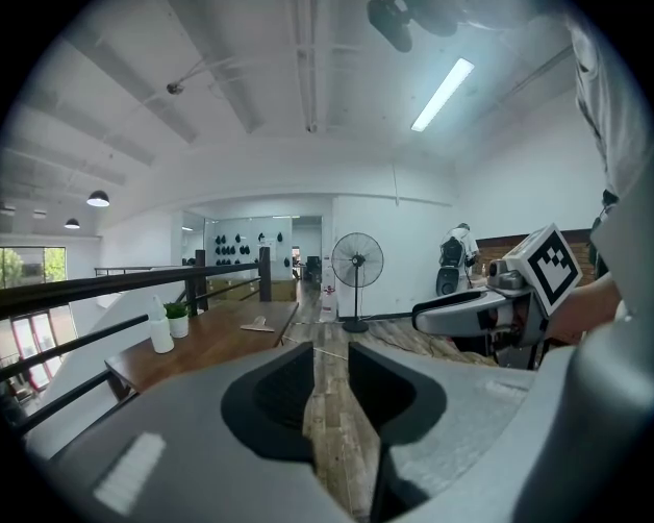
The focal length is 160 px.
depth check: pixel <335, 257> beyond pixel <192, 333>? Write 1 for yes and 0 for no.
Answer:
1
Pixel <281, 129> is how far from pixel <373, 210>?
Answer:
about 2.28 metres
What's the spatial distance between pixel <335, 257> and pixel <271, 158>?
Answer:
about 2.07 metres
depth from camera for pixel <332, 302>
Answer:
about 2.68 metres
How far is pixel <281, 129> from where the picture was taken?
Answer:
about 2.40 metres
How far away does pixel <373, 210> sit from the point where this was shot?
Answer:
about 2.52 metres
